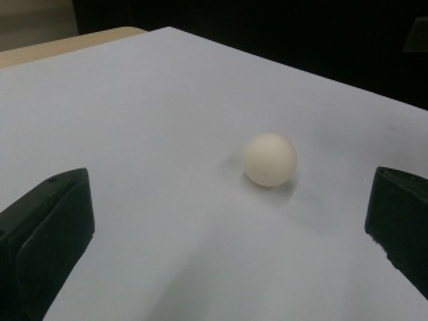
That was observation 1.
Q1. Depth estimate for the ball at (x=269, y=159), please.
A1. 20.6 cm

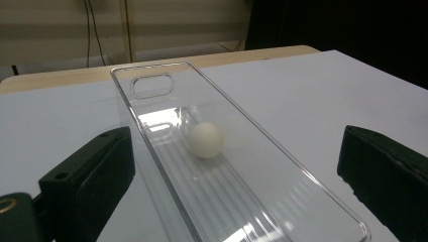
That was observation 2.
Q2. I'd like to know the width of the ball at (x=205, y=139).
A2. 3.7 cm

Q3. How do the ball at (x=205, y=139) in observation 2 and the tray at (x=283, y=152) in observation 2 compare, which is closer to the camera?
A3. the tray

